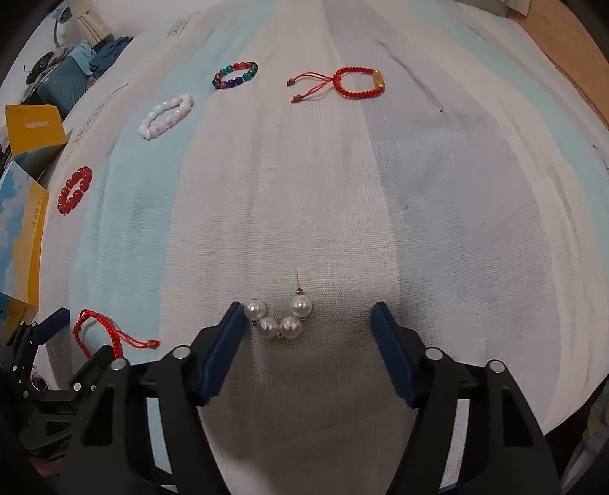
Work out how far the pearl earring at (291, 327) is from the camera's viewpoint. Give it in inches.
4.4 in.

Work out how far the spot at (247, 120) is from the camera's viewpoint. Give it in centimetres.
17.2 cm.

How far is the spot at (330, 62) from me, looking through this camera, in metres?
0.206 m.

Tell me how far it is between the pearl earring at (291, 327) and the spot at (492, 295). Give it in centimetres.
12.0 cm.

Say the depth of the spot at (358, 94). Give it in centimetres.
16.7 cm.

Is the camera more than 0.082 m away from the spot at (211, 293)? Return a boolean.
True

